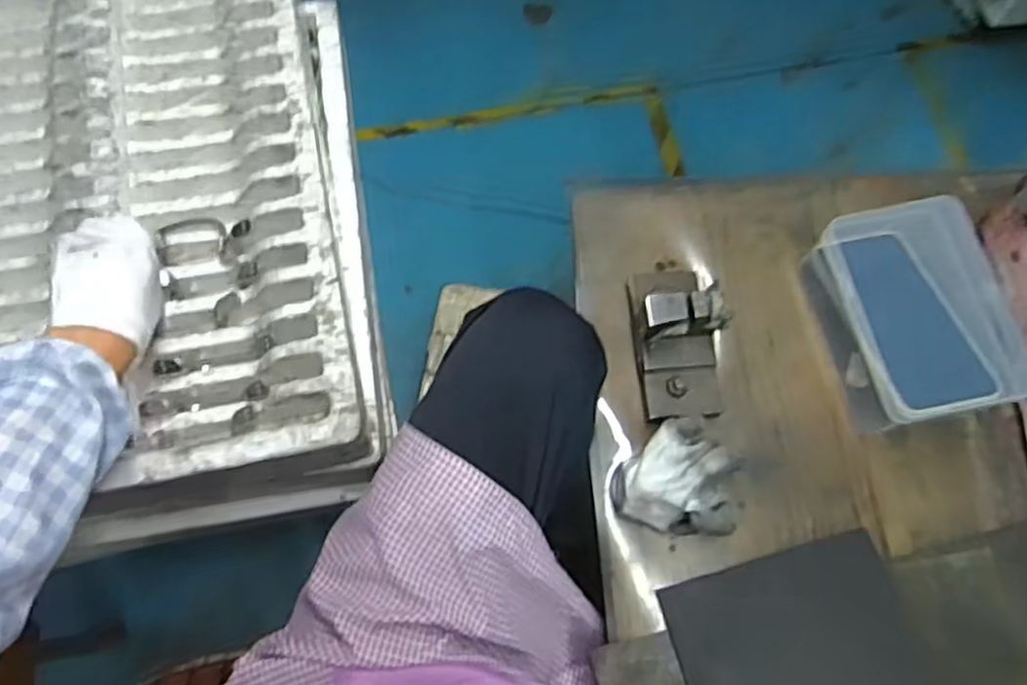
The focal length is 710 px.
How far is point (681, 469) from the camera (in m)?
0.521
